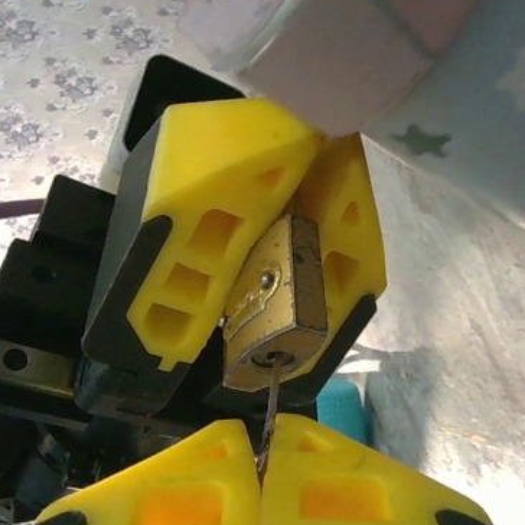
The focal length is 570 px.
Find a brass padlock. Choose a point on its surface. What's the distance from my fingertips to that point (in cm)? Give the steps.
Where the fingertips would meet: at (260, 449), depth ≈ 9.3 cm
Brass padlock: at (277, 300), depth ≈ 10.4 cm
Forward = object depth - fingertip depth = 10.4 - 9.3 = 1.1 cm
Right of the fingertips ≈ 0.3 cm
Down from the fingertips ≈ -2.4 cm
Total distance = √(forward² + right² + down²) = √(1.1² + 0.3² + (-2.4)²) = 2.7 cm
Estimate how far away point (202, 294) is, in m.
0.12
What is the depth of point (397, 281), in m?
0.31
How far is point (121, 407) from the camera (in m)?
0.14
